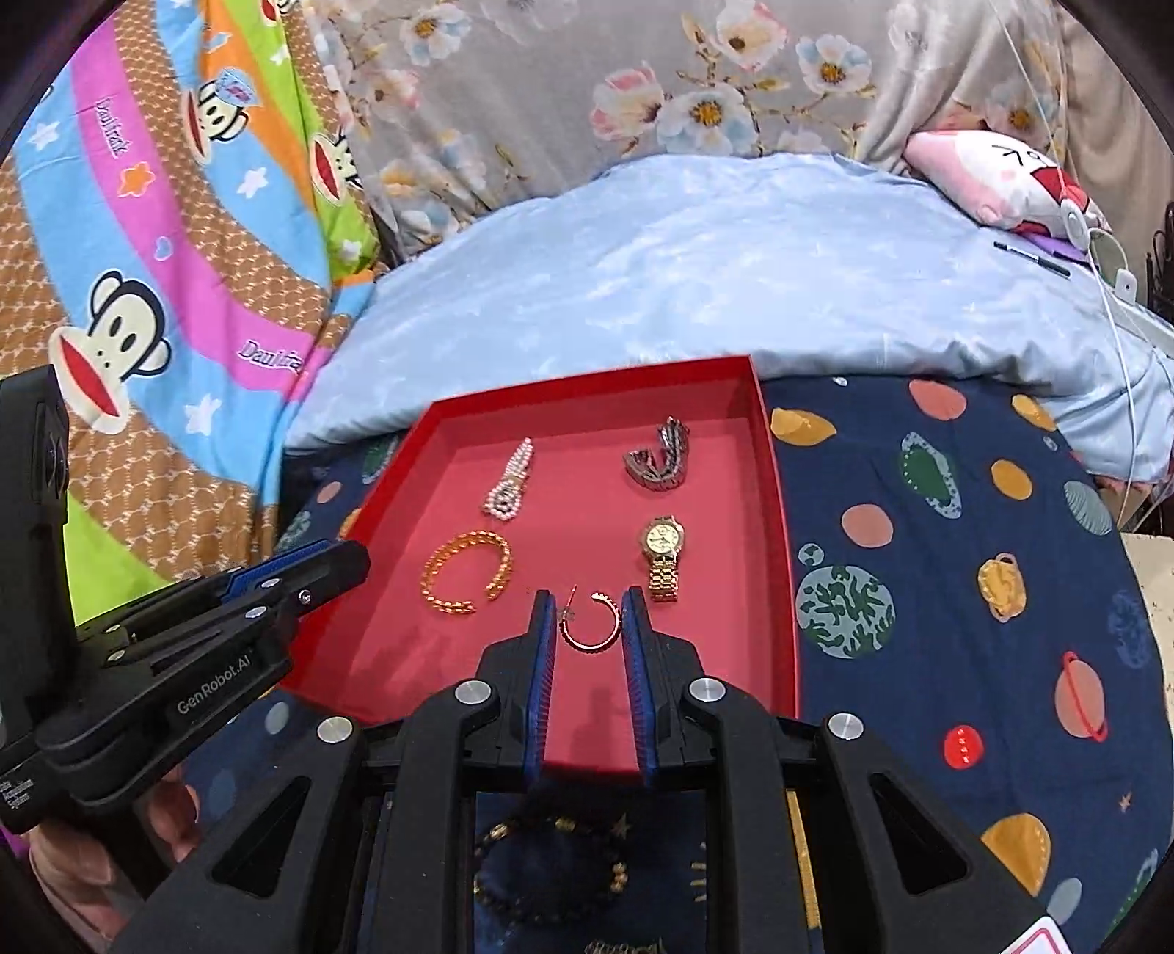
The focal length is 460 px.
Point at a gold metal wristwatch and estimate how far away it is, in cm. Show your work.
Pixel: (665, 558)
Edge pixels: (662, 516), (662, 602)
Size in pixels = 602 - 516 = 86 px
True size ≈ 4.5 cm
Depth = focal length × true size / size in pixels = 460 × 4.5 / 86 = 24.1 cm
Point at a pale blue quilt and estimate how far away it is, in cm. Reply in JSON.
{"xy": [698, 279], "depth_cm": 41.1}
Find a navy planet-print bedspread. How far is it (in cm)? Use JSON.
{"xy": [954, 588], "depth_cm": 16.9}
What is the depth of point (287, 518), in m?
0.425
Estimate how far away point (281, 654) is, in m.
0.091
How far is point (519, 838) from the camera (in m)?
0.151
